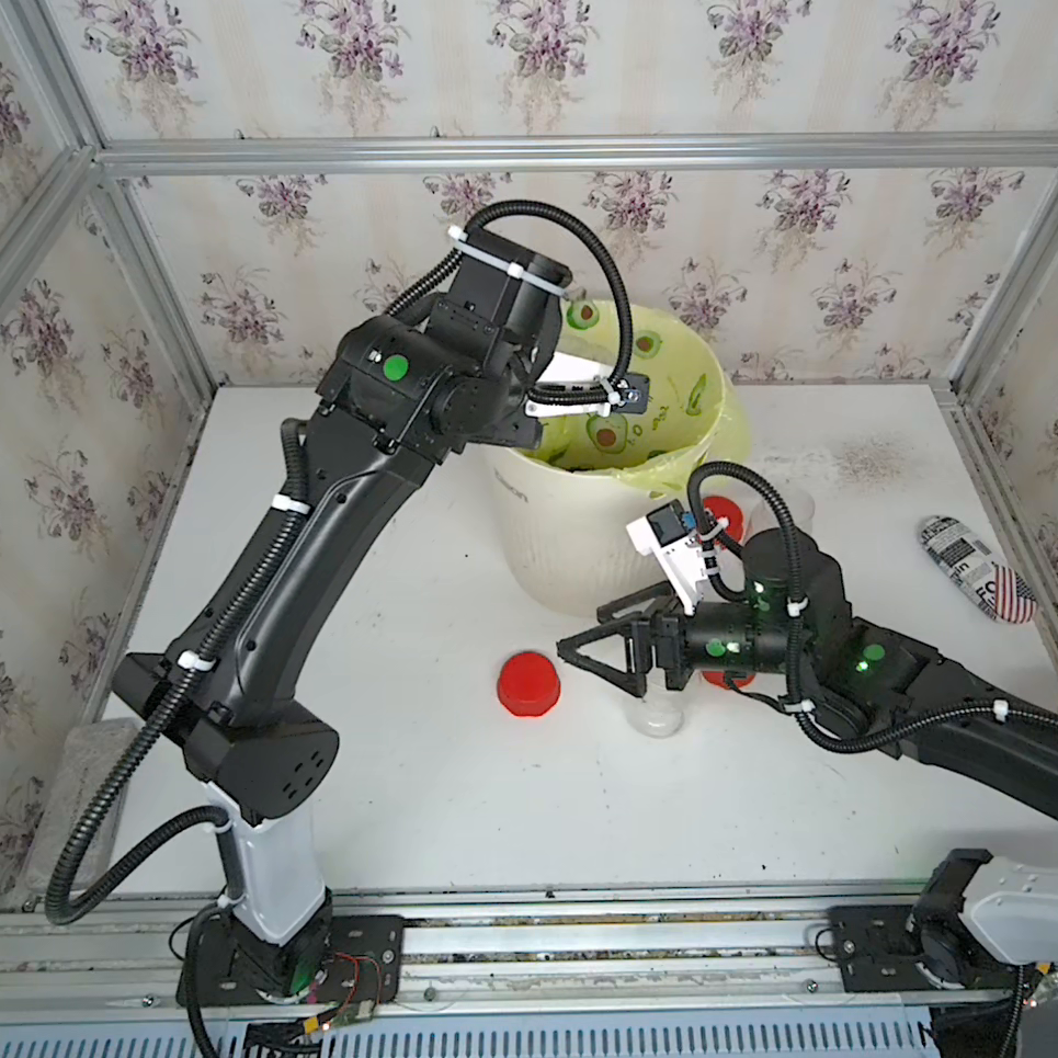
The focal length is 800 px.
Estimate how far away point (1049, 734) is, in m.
0.499
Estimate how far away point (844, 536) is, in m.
1.077
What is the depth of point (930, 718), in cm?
53.5
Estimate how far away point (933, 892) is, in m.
0.676
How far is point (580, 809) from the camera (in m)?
0.846
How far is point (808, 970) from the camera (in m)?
0.744
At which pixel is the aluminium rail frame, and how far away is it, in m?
(656, 974), 0.741 m
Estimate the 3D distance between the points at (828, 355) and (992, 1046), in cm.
86.8
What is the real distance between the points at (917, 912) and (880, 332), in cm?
81.3
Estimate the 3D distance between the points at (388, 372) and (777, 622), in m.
0.347
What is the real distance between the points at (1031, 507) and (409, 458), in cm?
103.2
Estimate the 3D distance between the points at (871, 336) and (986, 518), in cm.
32.0
